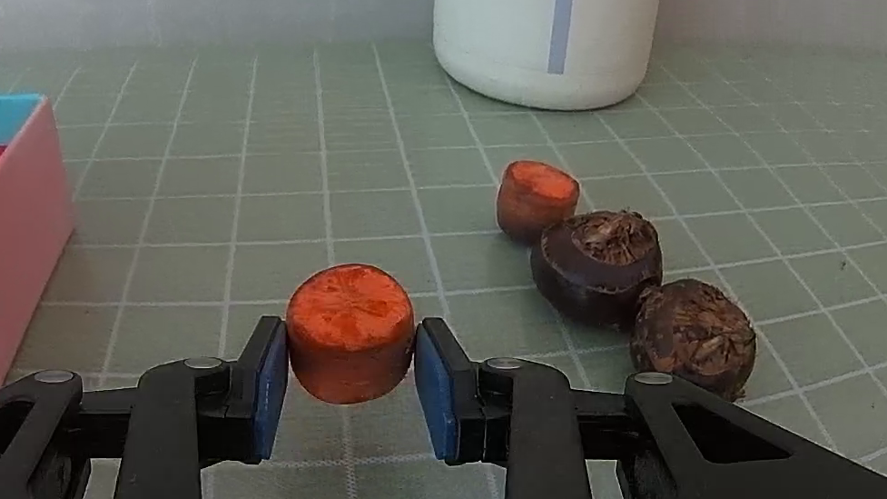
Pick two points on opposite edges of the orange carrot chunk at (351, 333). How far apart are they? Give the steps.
Real span ≈ 3.0 cm
Edge pixels: (343, 264), (360, 402)
Span in pixels = √((360 - 343)² + (402 - 264)²) = 139 px
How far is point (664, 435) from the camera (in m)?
0.077
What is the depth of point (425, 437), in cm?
17.4
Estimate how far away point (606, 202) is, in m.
0.271
